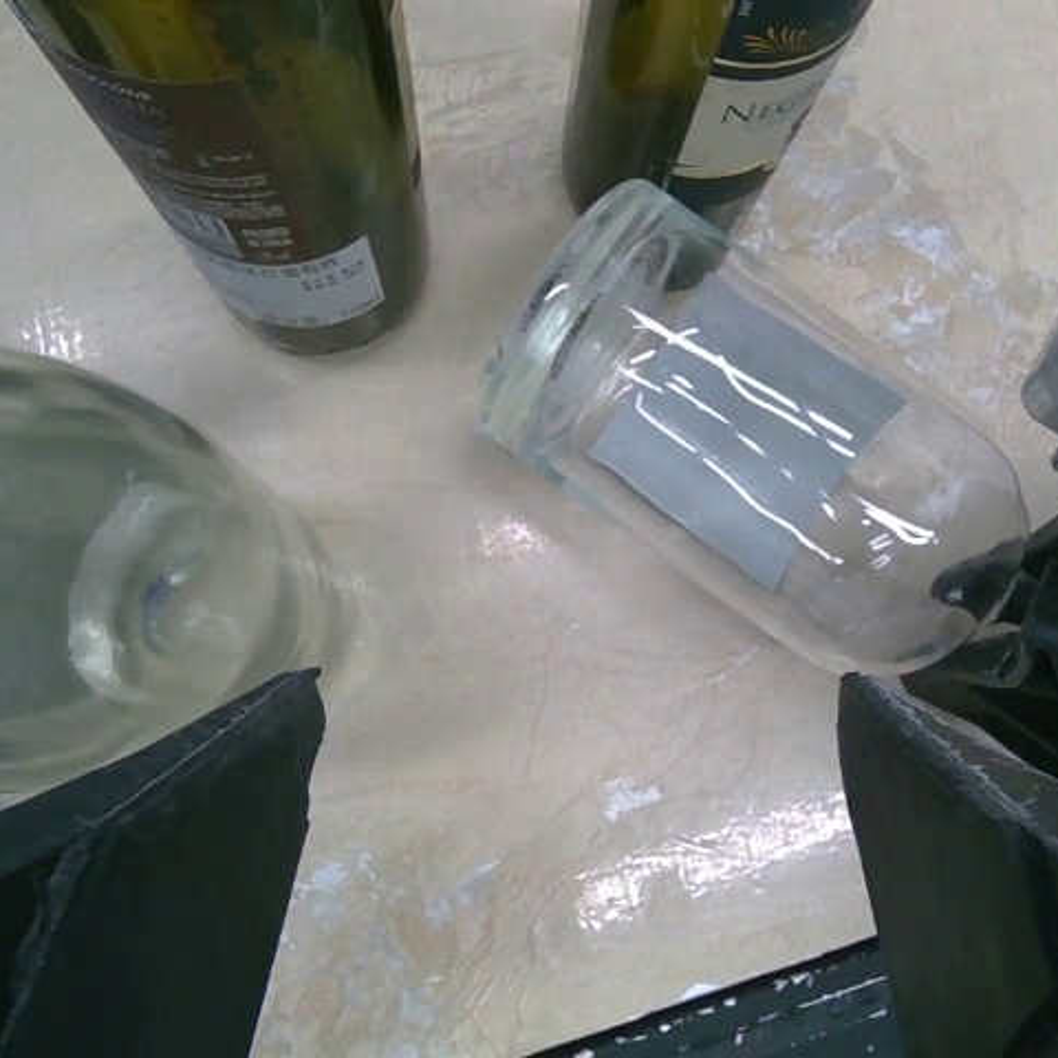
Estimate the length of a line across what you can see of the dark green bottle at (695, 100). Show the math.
Physical size: about 6.6 cm
Edges: (577, 83), (803, 117)
Apparent size = sqrt((803 - 577)^2 + (117 - 83)^2) = 229 px
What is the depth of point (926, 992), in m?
0.108
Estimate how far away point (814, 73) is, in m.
0.239
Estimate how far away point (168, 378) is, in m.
0.319
